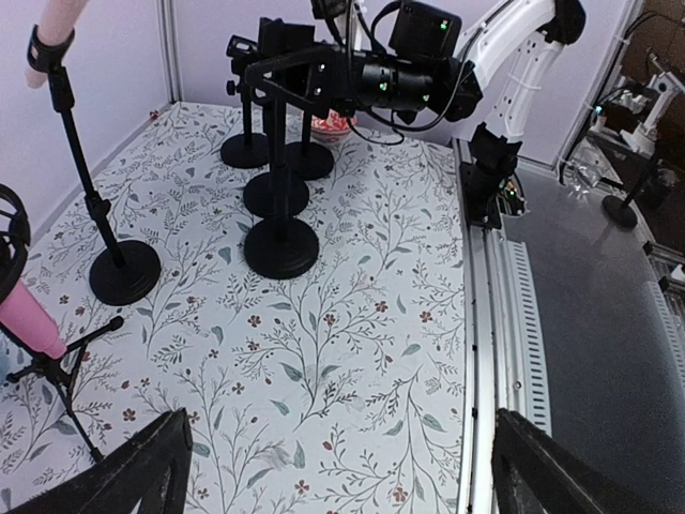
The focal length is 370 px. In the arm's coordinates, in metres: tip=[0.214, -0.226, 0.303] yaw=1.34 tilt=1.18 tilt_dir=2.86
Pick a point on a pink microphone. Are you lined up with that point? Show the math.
Pink microphone: pixel (60, 15)
Where the gripper would land if it went straight down: (305, 498)
Gap right in the image ~ -0.232 m
Gap up in the image ~ 0.238 m
Image right, in the arm's axes = (cos(yaw), sin(yaw)) = (cos(1.34), sin(1.34)) = (0.229, 0.973)
Image up, in the arm's axes = (-sin(yaw), cos(yaw)) = (-0.973, 0.229)
Move = gap right * image right + gap up * image up = -0.232 * (0.229, 0.973) + 0.238 * (-0.973, 0.229) = (-0.285, -0.171) m
Goal = tip + move = (0.214, -0.226) + (-0.285, -0.171) = (-0.071, -0.397) m
Distance to move = sqrt((-0.285)**2 + (-0.171)**2) = 0.332 m
Lined up (within 0.02 m)? 0.332 >= 0.02, so no
